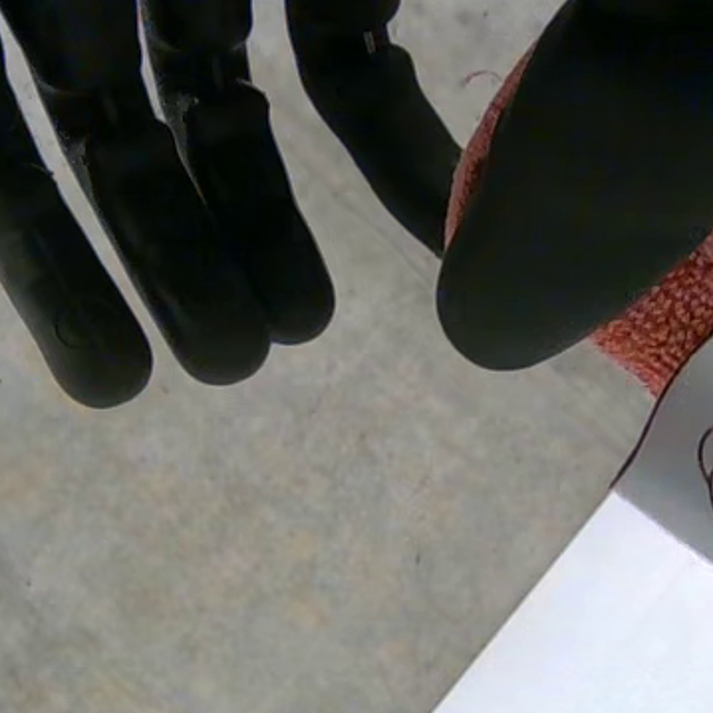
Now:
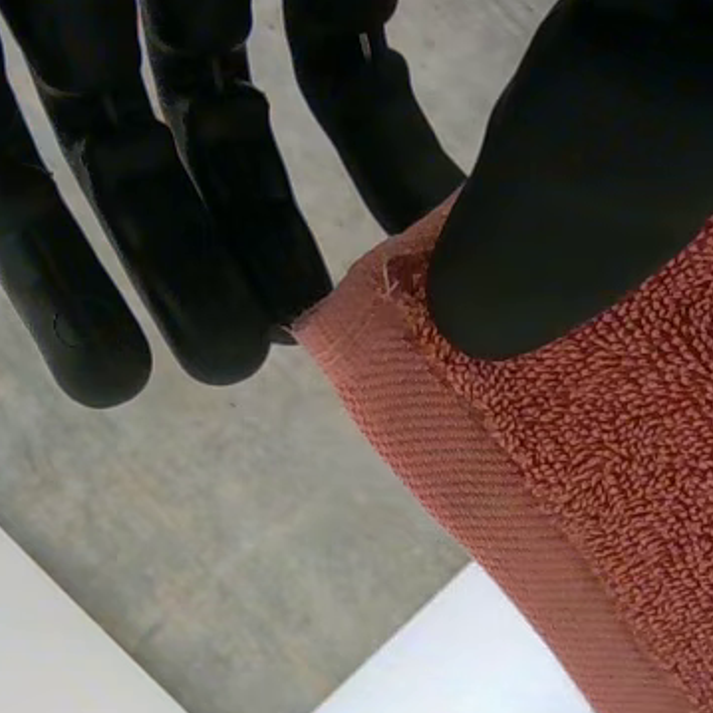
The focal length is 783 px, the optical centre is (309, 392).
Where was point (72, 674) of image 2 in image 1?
out of view
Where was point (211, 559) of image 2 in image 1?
out of view
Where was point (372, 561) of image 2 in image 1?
out of view
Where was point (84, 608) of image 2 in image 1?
out of view
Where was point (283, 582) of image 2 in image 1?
out of view
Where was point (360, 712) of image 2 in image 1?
out of view
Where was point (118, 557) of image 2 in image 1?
out of view
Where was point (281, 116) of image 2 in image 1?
hidden
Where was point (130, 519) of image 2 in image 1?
out of view
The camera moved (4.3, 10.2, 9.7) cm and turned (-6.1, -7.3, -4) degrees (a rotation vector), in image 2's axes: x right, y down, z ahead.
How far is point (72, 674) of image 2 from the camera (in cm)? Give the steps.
In image 1: out of view, so can't triangulate
Depth by eye ≈ 53.2 cm
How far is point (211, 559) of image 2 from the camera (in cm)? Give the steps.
In image 1: out of view, so can't triangulate
Depth by eye ≈ 61.8 cm
